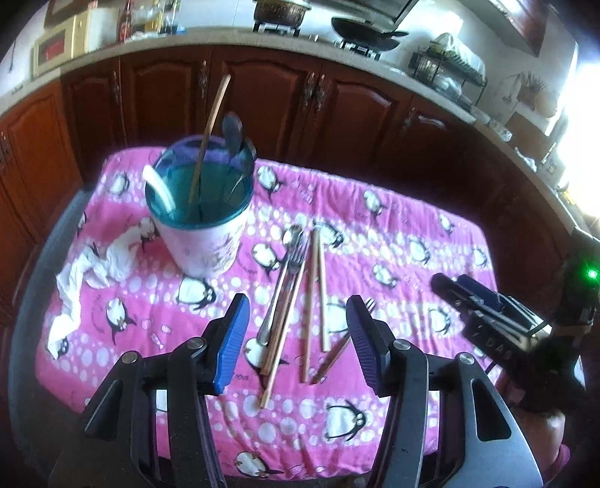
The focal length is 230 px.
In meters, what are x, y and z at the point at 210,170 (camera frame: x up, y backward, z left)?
(0.094, -0.266, 0.108)

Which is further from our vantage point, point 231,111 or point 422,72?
point 422,72

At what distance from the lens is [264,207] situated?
379 mm

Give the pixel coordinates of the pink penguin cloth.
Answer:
[413,240]

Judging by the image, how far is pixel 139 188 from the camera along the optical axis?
0.320 m

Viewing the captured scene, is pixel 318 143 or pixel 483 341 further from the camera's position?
pixel 318 143

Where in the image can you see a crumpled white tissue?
(94, 270)

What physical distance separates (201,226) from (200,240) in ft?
0.060

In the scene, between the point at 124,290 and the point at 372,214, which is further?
the point at 372,214

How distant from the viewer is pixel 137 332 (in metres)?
0.214

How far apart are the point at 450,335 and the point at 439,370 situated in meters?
0.341

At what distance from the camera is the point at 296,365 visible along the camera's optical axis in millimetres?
243

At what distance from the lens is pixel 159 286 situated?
260 millimetres

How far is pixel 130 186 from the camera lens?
316mm

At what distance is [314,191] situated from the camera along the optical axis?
39.2cm

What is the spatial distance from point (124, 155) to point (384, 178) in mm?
1082

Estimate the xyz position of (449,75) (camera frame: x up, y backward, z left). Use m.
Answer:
(1.000, -0.848, -0.900)

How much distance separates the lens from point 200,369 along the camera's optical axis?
66 mm

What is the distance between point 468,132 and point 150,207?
130.6 cm
